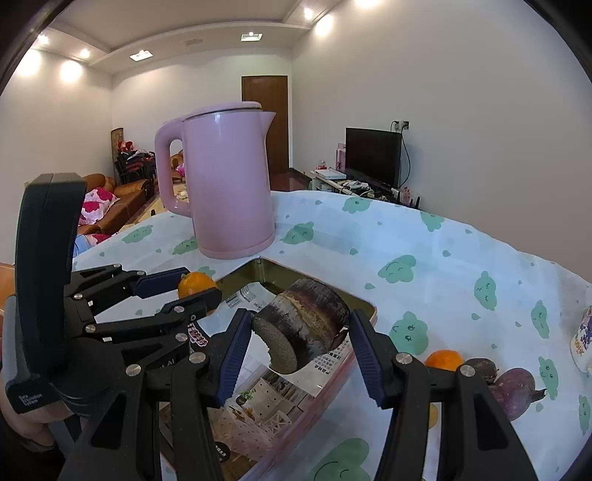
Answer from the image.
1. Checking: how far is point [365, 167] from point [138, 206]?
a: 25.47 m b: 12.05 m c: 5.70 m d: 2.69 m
d
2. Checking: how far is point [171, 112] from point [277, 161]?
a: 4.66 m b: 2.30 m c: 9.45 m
b
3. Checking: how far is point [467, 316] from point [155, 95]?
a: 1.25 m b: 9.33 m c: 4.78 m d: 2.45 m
c
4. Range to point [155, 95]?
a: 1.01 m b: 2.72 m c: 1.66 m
b
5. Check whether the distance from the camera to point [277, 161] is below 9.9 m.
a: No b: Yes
b
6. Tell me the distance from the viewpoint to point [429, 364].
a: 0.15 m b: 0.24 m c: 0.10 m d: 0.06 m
a
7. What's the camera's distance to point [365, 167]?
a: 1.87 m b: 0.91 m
a
